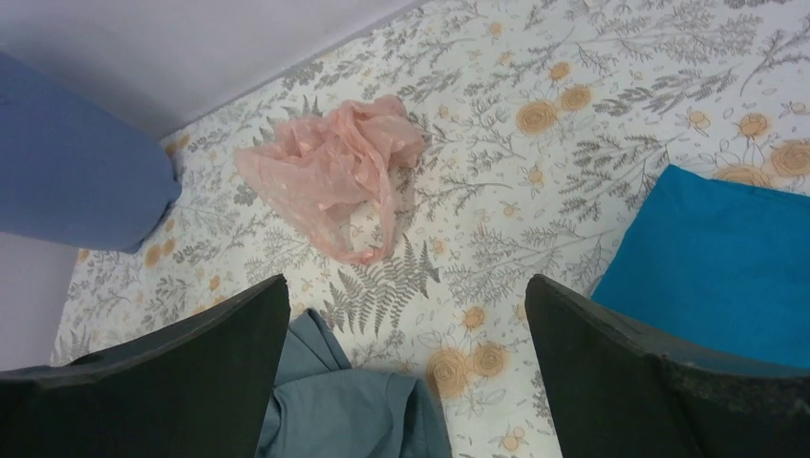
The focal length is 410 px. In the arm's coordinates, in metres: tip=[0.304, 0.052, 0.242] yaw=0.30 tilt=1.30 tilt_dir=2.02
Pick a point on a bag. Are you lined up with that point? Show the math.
Bag: pixel (316, 172)
Where the gripper would land, going straight down: (544, 349)
Error right in the picture ≈ -0.173 m
Error up in the picture ≈ 0.165 m
Picture right, in the arm's axes = (cos(yaw), sin(yaw)) = (cos(0.30), sin(0.30)) = (0.955, 0.296)
Picture up, in the arm's axes = (-sin(yaw), cos(yaw)) = (-0.296, 0.955)
Move = error right * picture right + error up * picture up = -0.173 * (0.955, 0.296) + 0.165 * (-0.296, 0.955) = (-0.214, 0.106) m
Target = tip + move = (0.304, 0.052) + (-0.214, 0.106) = (0.090, 0.158) m
Length of the move = sqrt((-0.214)^2 + 0.106^2) = 0.239 m
Lined up (within 0.02 m)? 0.239 >= 0.02, so no
